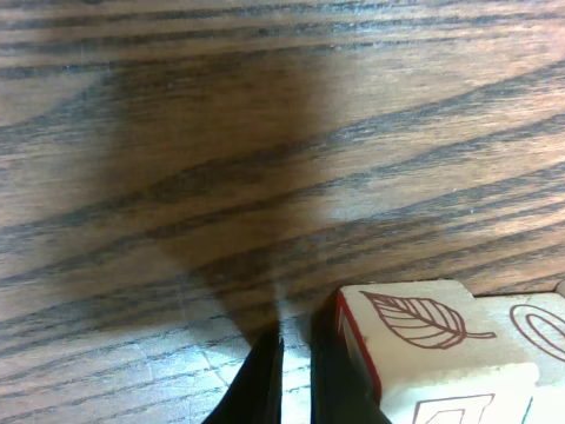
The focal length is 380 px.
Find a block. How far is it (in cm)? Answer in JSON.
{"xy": [449, 371], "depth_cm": 6.7}
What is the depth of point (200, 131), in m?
0.072
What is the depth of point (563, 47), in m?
0.075
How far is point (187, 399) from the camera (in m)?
0.099
